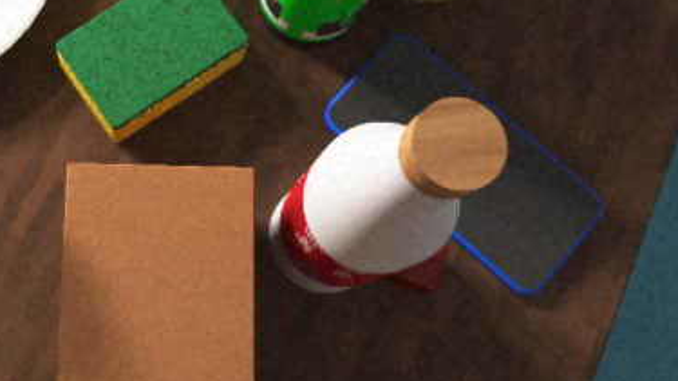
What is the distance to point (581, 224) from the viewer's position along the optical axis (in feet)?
1.830

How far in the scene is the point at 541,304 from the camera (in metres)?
0.554

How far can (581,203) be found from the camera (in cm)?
56.0

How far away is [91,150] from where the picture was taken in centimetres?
52.0

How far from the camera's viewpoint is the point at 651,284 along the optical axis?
1.243 meters

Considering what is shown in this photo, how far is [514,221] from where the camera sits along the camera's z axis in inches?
21.69

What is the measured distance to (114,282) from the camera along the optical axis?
0.418 metres

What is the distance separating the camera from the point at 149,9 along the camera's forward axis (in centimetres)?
50.4

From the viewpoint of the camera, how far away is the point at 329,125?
0.542 meters
